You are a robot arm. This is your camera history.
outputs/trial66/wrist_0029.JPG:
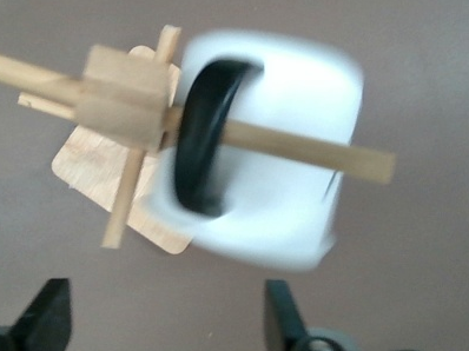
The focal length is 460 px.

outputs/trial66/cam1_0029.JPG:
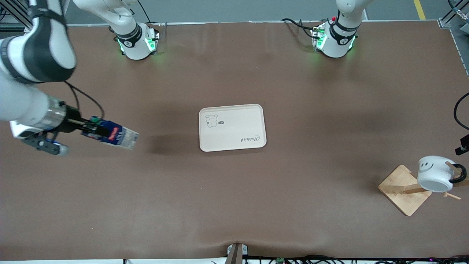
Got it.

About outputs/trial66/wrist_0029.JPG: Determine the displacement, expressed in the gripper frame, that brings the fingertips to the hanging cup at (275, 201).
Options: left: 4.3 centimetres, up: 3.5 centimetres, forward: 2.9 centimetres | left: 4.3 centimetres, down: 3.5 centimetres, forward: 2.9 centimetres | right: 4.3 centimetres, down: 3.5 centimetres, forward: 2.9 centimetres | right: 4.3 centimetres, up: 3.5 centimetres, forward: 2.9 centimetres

right: 4.3 centimetres, up: 3.5 centimetres, forward: 2.9 centimetres

